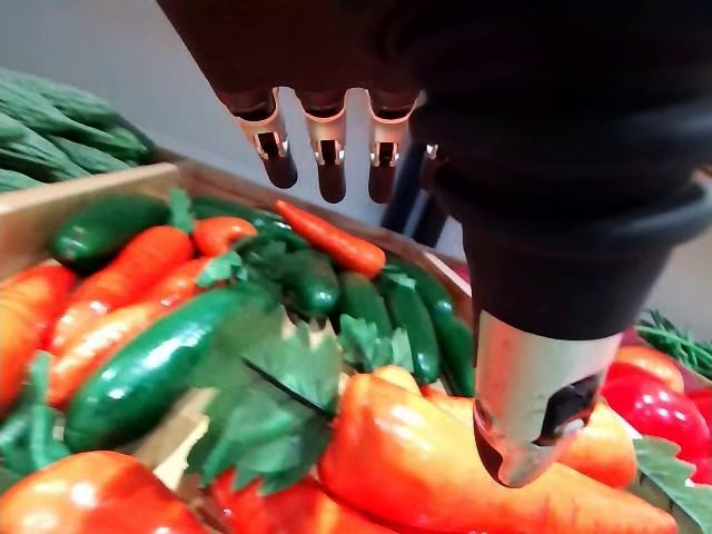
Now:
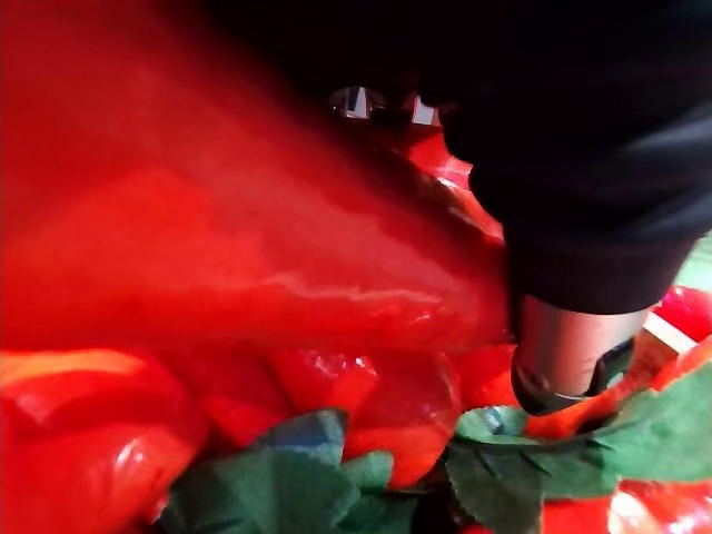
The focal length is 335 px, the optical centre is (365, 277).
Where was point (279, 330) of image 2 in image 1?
out of view
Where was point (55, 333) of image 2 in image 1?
out of view
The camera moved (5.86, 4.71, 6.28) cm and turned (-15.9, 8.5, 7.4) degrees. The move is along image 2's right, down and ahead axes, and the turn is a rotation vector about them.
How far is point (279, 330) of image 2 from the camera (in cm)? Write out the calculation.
Match in image 1: out of view, so can't triangulate
Depth by eye ≈ 7.0 cm
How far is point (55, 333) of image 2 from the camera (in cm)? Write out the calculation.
Match in image 1: out of view, so can't triangulate
Depth by eye ≈ 5.3 cm
